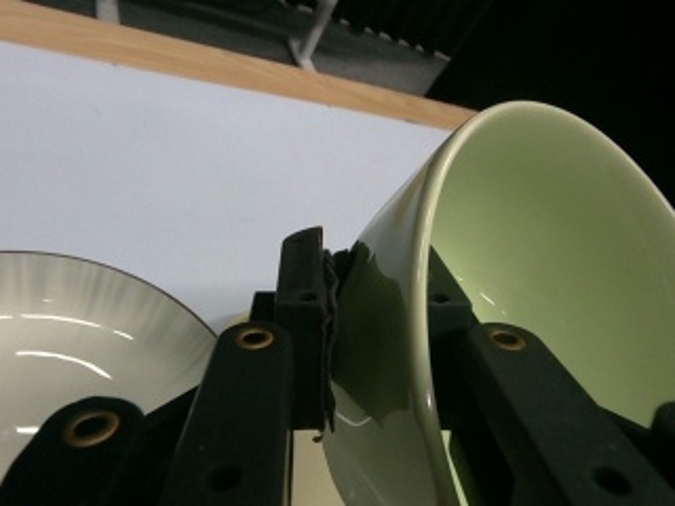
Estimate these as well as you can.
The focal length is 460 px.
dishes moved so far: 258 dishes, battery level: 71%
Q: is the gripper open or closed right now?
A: closed on the rim of a green dish
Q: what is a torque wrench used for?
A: it's used to tighten bolts or nuts to a specific torque.
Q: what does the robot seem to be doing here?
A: it seems to be picking up or moving a piece of green crockery by its rim.
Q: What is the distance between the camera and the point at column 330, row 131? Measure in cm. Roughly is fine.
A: roughly 43 centimetres
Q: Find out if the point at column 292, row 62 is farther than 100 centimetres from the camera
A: yes
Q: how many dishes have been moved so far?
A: 258 dishes have been moved so far.
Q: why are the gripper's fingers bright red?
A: they aren't red, the gripper's fingers are black.
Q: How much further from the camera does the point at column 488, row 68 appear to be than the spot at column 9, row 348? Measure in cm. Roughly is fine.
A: roughly 136 centimetres
